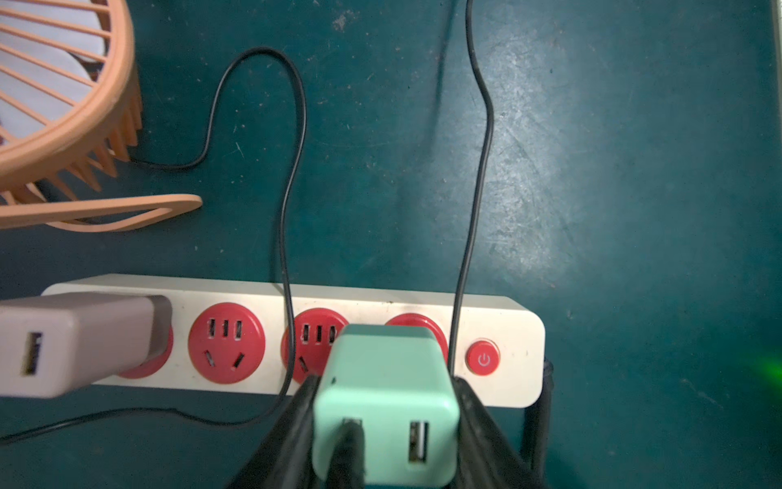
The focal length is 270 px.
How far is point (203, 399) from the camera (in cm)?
16.0
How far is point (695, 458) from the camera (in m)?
0.167
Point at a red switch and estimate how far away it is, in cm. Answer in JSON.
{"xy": [483, 359], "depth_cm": 13.0}
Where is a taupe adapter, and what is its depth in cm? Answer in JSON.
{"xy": [71, 342], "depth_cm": 8.9}
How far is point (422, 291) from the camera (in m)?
0.162
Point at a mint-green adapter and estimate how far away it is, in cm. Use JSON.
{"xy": [385, 423], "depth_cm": 7.3}
